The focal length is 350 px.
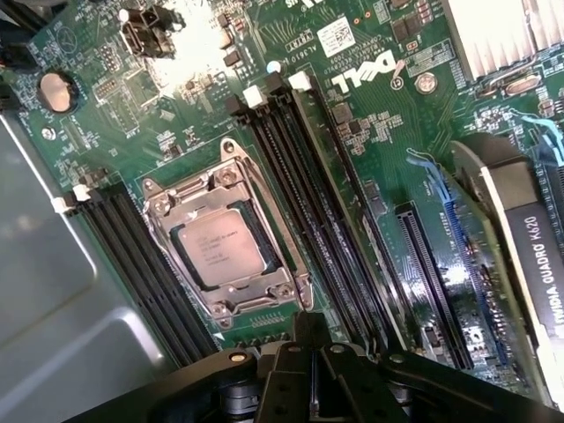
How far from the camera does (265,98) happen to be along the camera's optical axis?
5.88 inches

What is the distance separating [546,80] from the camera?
0.429 feet

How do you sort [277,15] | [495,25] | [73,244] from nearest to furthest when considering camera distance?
1. [495,25]
2. [277,15]
3. [73,244]

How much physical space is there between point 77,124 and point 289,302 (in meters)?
0.16

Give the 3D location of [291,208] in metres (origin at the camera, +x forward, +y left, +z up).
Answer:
(0.172, -0.005, 0.003)

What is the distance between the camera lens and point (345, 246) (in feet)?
0.57

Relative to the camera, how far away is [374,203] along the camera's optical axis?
16.5cm

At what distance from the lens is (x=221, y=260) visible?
0.19 meters

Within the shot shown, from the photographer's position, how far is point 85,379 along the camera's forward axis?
0.20m

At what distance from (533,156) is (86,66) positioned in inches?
8.57

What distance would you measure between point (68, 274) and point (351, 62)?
0.20 m

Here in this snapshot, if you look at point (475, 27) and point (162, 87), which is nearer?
point (475, 27)

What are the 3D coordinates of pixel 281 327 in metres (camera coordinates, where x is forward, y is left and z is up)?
(0.206, 0.000, -0.067)

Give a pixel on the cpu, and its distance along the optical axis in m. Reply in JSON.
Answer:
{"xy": [225, 249], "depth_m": 0.189}

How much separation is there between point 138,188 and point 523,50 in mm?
191

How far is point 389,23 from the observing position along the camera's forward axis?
138 mm

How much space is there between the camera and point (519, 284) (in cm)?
9.1
